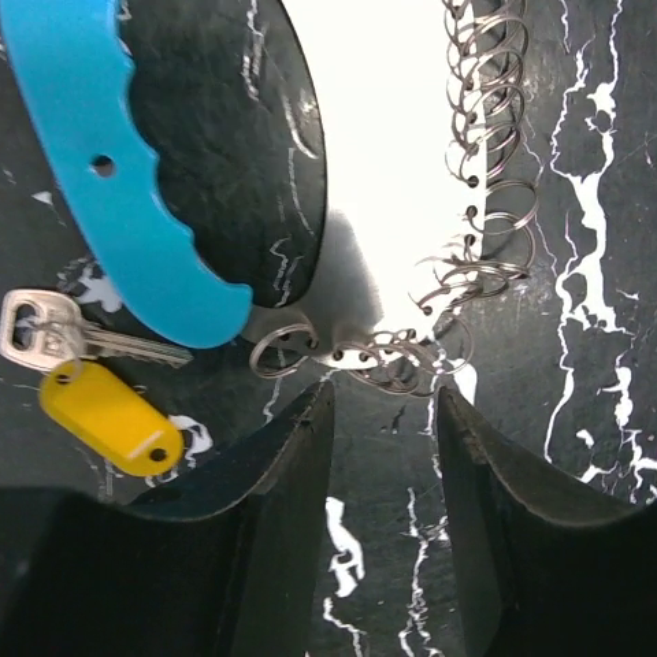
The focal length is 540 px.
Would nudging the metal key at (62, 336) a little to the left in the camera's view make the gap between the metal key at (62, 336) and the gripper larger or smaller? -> larger
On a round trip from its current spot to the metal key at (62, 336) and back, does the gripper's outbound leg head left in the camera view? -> yes
